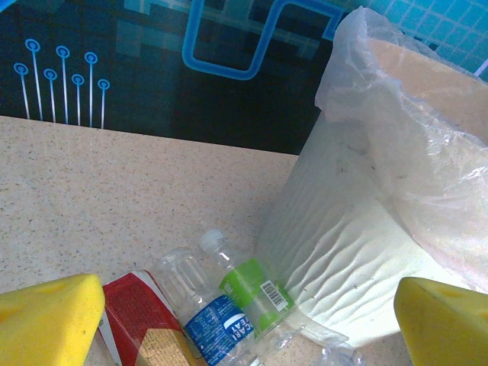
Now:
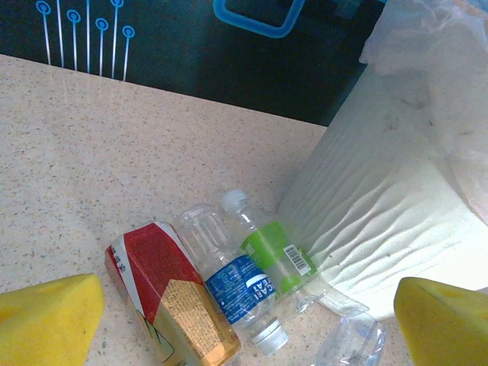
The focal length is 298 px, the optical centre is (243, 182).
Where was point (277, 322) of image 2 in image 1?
[258, 360]
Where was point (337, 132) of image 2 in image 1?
[300, 171]
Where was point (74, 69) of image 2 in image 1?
[53, 121]
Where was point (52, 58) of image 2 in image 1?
[31, 113]
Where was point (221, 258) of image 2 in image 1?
[199, 301]
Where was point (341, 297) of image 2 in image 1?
[321, 329]
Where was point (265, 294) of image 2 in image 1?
[244, 334]
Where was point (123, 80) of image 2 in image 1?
[102, 128]
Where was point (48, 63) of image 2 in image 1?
[27, 118]
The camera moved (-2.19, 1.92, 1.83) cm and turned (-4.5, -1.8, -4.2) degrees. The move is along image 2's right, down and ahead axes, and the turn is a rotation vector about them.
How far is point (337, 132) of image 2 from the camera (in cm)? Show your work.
In image 1: (300, 171)
Lens distortion: small
Corrected for the turn = (300, 171) rotated by (4.5, 1.8, 4.2) degrees = (312, 152)
Disparity in x = 312 - 337 = -25 px
Pixels from centre = 312 - 243 = 69 px
Depth = (focal length · move right - pixels from centre · move ahead) / disparity = (298 · (-2.19) - 69 · 1.83) / (-25) = (-652.62 - 126.27) / (-25) = -778.89 / (-25) = 31.2 cm
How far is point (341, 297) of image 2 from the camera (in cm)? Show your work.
In image 1: (321, 329)
Lens distortion: small
Corrected for the turn = (321, 329) rotated by (4.5, 1.8, 4.2) degrees = (318, 307)
Disparity in x = 318 - 341 = -23 px
Pixels from centre = 318 - 243 = 75 px
Depth = (focal length · move right - pixels from centre · move ahead) / disparity = (298 · (-2.19) - 75 · 1.83) / (-23) = (-652.62 - 137.25) / (-23) = -789.87 / (-23) = 34.3 cm
